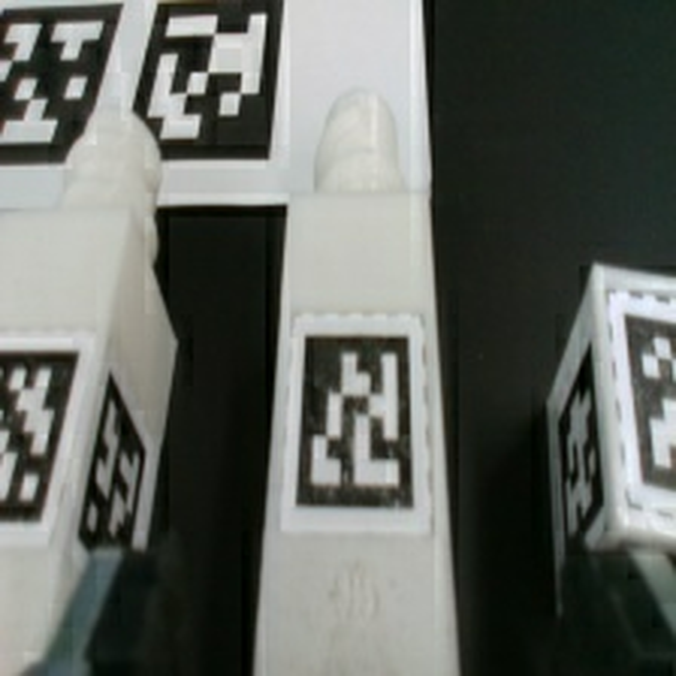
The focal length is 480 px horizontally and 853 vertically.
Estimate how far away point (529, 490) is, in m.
0.110
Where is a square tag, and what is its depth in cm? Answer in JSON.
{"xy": [354, 454], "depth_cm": 7.9}
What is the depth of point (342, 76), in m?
0.161
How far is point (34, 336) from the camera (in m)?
0.092
